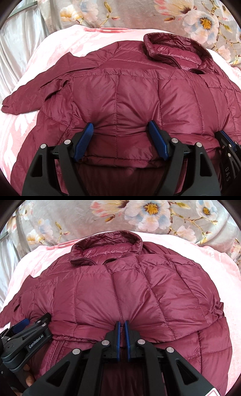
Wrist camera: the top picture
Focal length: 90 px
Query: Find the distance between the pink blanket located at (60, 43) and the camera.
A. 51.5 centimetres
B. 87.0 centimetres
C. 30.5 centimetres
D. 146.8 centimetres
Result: C
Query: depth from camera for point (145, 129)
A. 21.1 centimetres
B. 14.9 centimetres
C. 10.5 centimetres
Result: C
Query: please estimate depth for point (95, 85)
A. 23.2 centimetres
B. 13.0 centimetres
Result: B
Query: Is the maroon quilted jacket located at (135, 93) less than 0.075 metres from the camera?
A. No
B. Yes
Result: A
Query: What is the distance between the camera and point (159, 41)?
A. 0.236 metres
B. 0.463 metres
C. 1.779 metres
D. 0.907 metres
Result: A
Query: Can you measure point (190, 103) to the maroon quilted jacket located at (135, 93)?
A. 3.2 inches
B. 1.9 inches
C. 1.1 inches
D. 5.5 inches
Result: A
